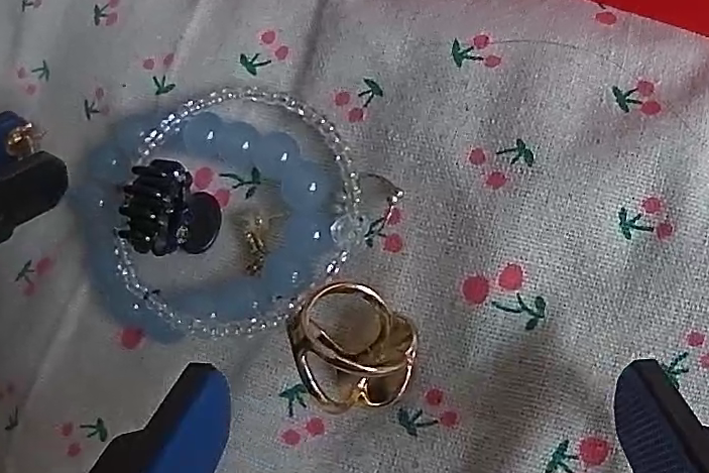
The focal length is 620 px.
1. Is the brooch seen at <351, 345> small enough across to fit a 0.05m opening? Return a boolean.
true
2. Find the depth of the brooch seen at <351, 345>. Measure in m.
0.134m
